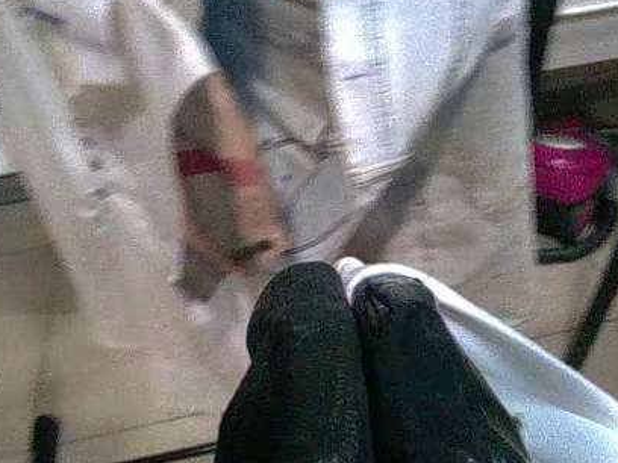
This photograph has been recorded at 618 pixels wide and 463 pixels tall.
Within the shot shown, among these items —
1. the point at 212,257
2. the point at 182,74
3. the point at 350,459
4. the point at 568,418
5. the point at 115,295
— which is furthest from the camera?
the point at 115,295

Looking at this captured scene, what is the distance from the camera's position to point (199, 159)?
0.402 meters

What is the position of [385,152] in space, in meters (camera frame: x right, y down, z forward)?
(0.051, -0.053, 0.418)

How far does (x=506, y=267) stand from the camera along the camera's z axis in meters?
0.574

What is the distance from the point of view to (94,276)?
600 mm

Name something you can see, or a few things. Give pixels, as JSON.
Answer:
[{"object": "cloth", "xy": [536, 415]}]

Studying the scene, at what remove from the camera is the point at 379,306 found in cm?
8.1

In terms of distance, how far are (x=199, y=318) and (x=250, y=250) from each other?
0.119 m

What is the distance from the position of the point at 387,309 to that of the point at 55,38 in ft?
1.373

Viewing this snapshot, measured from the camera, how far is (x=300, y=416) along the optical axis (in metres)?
0.062

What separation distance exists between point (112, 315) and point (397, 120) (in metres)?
0.367

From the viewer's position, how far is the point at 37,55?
45.1 cm

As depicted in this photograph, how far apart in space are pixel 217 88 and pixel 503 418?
0.319m

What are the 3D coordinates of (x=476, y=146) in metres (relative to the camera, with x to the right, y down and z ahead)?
(0.126, -0.064, 0.470)

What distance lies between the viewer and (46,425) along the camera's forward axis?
39.50 inches

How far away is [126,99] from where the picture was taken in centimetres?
41.8

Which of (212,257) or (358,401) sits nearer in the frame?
(358,401)

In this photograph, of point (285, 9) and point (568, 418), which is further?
point (285, 9)
